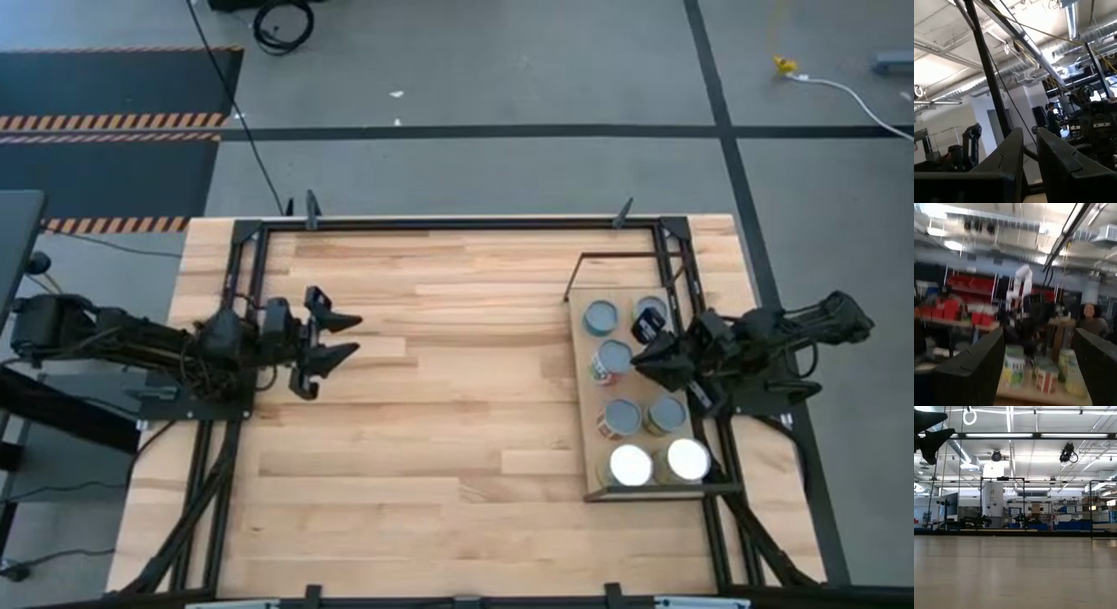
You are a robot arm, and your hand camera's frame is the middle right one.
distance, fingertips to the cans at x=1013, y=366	421 mm
